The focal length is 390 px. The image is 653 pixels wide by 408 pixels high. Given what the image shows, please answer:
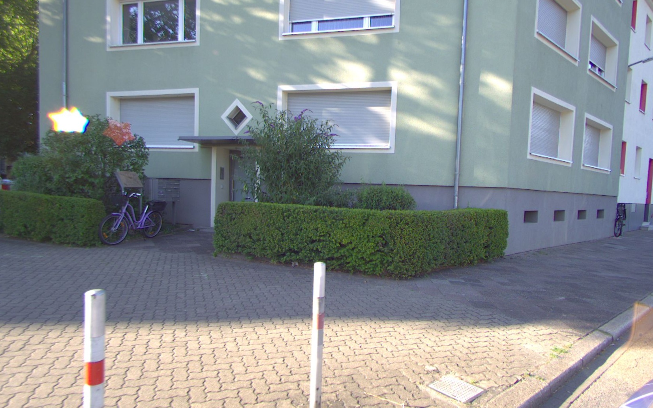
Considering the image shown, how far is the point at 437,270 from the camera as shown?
717 cm

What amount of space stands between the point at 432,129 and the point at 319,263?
4781mm

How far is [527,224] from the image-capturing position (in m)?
10.1

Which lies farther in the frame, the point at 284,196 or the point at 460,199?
the point at 460,199

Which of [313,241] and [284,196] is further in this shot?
[284,196]

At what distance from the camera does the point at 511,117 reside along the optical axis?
30.7ft

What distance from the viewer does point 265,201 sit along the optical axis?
7.99 metres

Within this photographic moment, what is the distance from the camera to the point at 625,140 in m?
15.4

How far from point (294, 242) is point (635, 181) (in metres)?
18.6

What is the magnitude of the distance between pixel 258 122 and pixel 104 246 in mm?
4072

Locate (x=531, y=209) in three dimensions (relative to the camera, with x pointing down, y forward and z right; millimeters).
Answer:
(139, 10805, 5608)

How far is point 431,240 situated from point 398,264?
0.79 metres

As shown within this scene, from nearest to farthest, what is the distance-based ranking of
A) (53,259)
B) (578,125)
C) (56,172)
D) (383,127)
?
(53,259), (56,172), (383,127), (578,125)

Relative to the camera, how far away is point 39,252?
276 inches

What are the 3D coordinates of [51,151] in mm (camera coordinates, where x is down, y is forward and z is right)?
(-1139, 8693, -6168)

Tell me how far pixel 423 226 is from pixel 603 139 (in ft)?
39.2

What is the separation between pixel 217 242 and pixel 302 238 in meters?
1.70

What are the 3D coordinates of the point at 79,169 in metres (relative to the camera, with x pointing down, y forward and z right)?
(-0.70, 8.36, -5.33)

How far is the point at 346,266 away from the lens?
6709 millimetres

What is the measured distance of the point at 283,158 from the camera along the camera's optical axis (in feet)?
24.8

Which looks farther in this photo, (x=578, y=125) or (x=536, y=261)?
(x=578, y=125)

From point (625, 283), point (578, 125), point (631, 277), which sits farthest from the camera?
point (578, 125)

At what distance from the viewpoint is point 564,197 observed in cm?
1166
